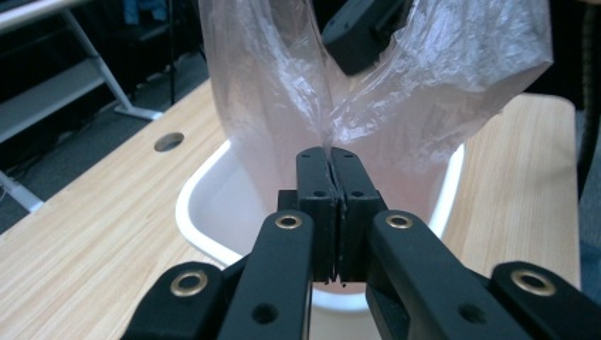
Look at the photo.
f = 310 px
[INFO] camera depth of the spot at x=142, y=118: 191 centimetres
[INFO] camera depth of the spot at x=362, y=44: 12 centimetres
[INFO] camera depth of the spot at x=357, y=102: 13 centimetres
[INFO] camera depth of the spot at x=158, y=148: 49 centimetres
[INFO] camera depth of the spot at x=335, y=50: 13 centimetres
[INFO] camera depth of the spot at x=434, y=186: 15 centimetres
